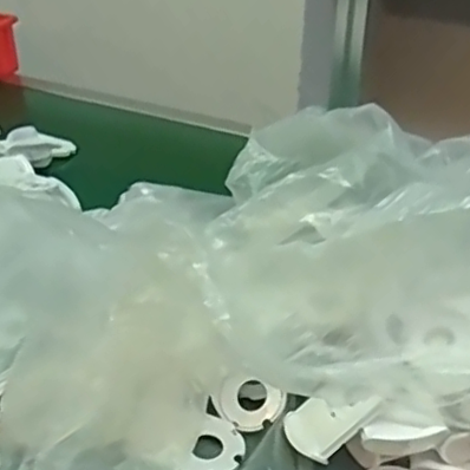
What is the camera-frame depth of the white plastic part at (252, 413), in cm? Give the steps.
Edges: (224, 382), (274, 421)
Physical span across the line of sight ≈ 4.8 cm
Apparent span = √((274 − 224)² + (421 − 382)²) = 63 px
Focal length ≈ 700 px
Depth = focal length × physical span ÷ apparent span = 700 × 4.8 ÷ 63 = 53.3 cm
